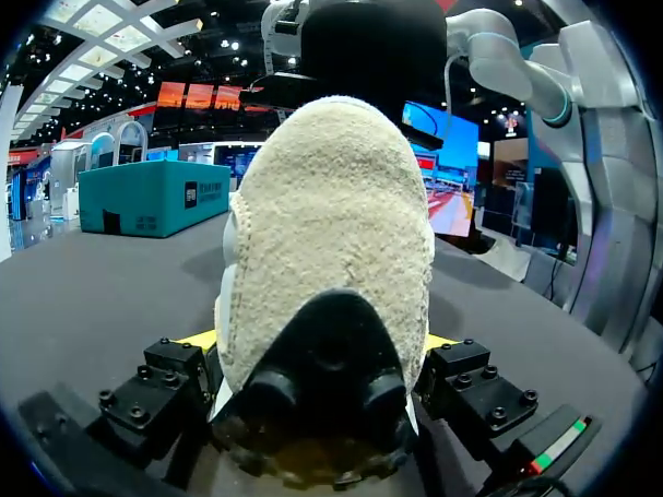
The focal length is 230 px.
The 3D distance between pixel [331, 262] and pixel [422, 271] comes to 2.8 centimetres.
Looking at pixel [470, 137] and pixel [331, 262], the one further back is pixel [470, 137].
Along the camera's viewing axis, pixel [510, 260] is 162.0 centimetres out.
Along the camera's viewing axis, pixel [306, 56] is 8.9 centimetres out.
